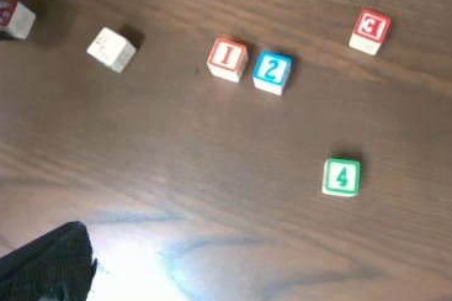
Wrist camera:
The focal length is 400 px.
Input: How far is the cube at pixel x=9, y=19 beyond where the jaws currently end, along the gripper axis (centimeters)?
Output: 33.0 centimeters or so.
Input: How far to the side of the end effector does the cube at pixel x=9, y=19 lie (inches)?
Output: I'd say 11.0 inches to the left.
